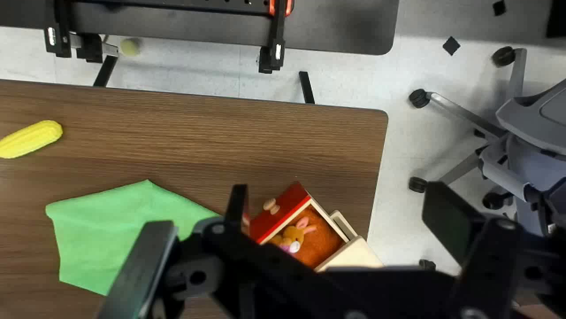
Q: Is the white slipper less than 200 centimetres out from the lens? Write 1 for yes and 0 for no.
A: not in frame
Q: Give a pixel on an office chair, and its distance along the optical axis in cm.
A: <531, 129>, 82 centimetres
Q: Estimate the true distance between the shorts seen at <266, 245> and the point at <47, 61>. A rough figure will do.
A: not in the image
